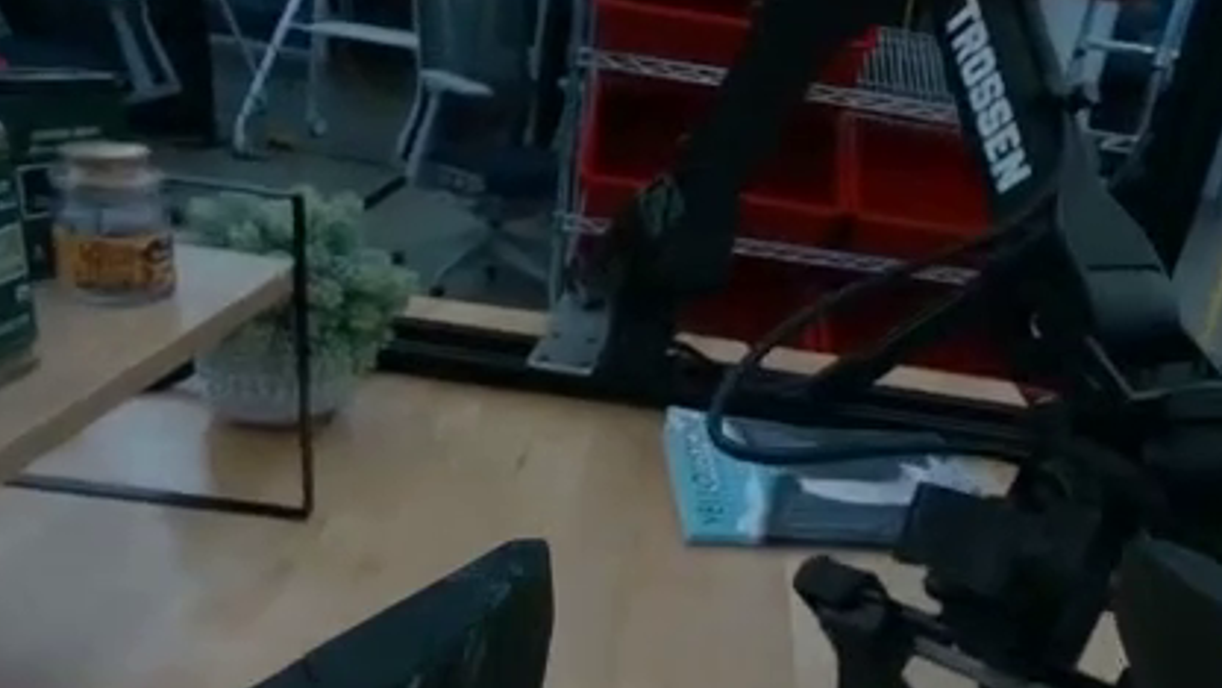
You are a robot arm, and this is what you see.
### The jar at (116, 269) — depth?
37.4 centimeters

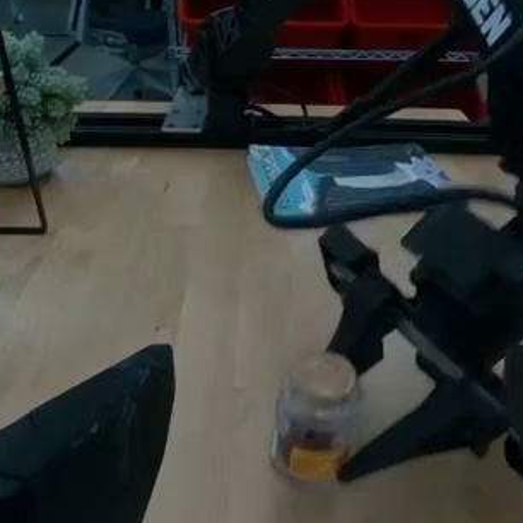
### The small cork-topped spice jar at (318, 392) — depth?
24.8 centimeters

